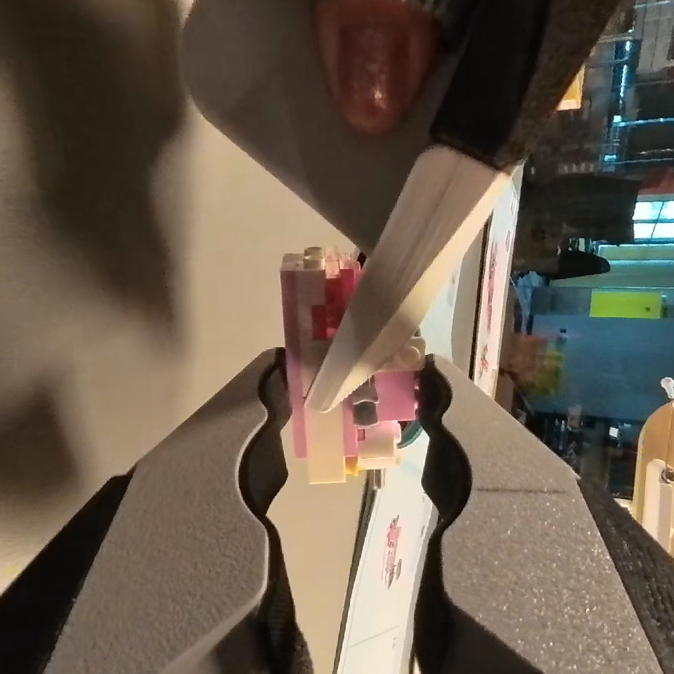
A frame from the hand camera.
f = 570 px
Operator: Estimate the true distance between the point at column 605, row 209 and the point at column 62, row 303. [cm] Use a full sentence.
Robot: The 3D distance between the point at column 605, row 209 and the point at column 62, row 303 comes to 410.5 cm.
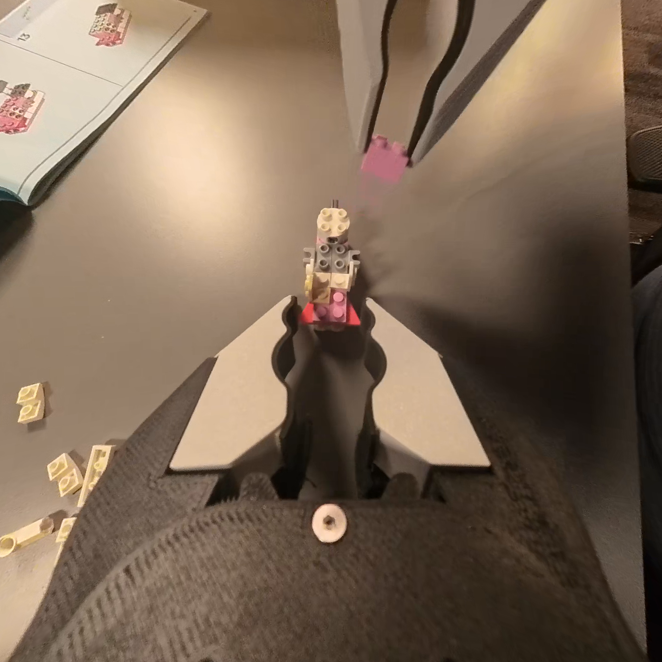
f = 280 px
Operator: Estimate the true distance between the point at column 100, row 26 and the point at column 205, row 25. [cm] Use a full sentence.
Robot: The 3D distance between the point at column 100, row 26 and the point at column 205, row 25 comes to 7.5 cm.
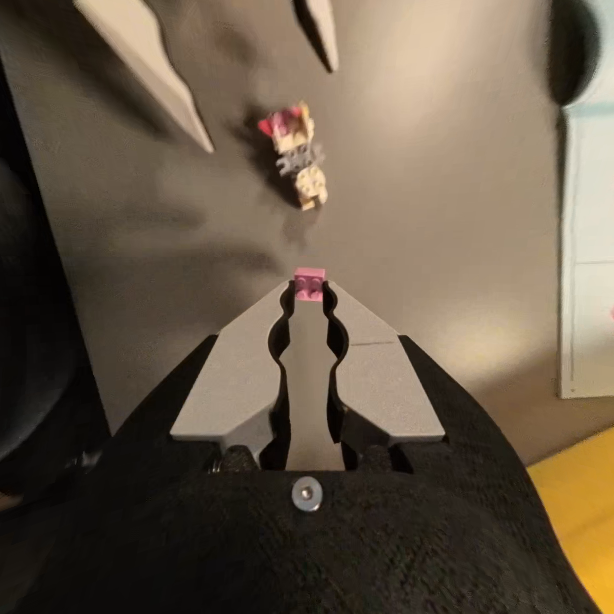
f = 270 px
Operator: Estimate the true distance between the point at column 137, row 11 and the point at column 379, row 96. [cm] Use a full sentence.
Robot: The 3D distance between the point at column 137, row 11 and the point at column 379, row 96 comes to 13.6 cm.
